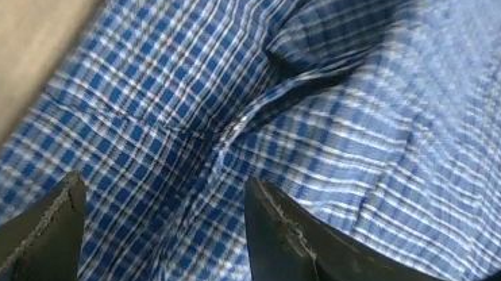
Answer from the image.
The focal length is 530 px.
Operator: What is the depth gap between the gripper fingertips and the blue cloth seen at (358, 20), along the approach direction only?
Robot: approximately 2.7 inches
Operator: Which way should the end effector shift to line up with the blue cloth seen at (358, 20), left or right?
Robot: right
